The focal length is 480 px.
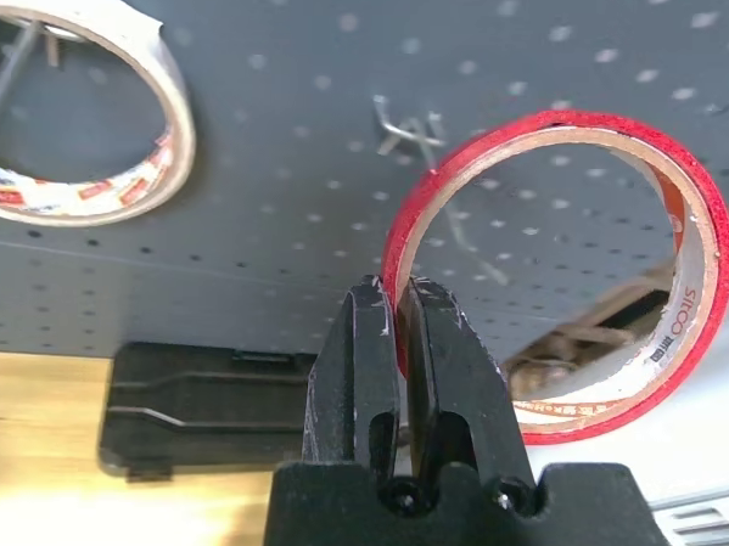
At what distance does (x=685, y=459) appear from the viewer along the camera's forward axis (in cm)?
44.8

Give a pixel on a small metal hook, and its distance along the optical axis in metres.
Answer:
(411, 134), 0.202 metres

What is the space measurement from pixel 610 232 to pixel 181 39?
254 millimetres

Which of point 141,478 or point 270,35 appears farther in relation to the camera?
point 141,478

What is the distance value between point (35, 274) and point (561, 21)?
0.27 metres

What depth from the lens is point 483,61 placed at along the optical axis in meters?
0.18

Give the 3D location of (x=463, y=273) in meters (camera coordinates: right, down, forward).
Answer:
(0.061, 0.000, 0.301)

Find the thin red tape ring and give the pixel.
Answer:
(684, 290)

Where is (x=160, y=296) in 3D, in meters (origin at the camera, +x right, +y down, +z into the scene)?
(-0.118, 0.013, 0.275)

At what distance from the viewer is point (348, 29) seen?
16.5 cm

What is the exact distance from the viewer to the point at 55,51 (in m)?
0.15

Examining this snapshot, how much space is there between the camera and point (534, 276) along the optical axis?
32.0cm

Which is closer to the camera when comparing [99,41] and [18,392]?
[99,41]

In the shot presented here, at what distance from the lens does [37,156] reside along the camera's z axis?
176 millimetres

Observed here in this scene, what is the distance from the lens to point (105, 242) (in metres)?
0.23

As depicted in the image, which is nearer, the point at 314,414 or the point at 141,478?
the point at 314,414

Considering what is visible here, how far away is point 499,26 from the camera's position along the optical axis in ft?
0.57

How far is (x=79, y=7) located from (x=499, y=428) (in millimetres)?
152

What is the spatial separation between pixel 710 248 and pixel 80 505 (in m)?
0.34
